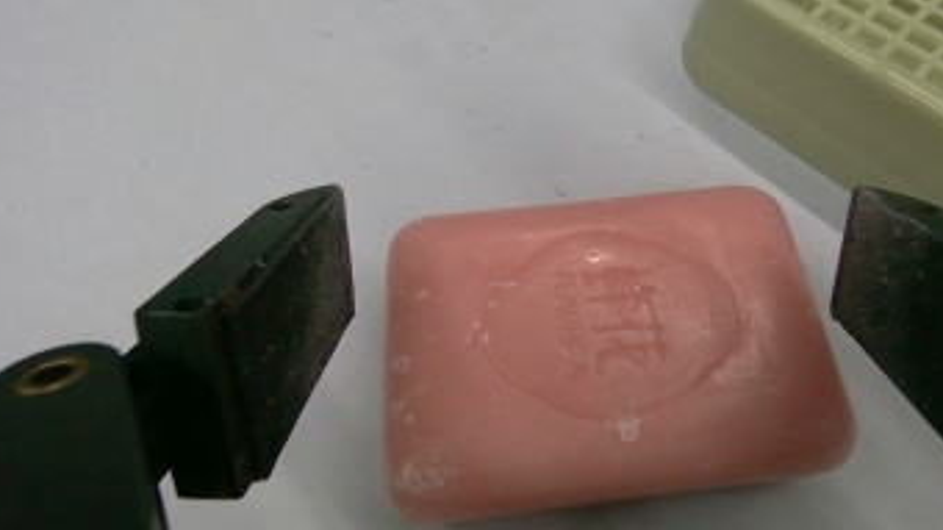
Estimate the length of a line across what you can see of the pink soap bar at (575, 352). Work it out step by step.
Actual span: about 7.4 cm
Endpoints: (387, 375), (819, 323)
Span in pixels = sqrt((819 - 387)^2 + (375 - 323)^2) = 435 px
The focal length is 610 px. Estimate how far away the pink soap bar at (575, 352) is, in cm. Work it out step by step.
Depth = focal length * actual span / span in pixels = 610 * 7.4 / 435 = 10.4 cm
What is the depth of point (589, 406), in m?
0.10
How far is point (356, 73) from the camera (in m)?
0.17
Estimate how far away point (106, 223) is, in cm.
14.6
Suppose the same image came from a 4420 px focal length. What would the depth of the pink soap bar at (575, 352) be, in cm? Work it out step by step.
Depth = focal length * actual span / span in pixels = 4420 * 7.4 / 435 = 75.2 cm
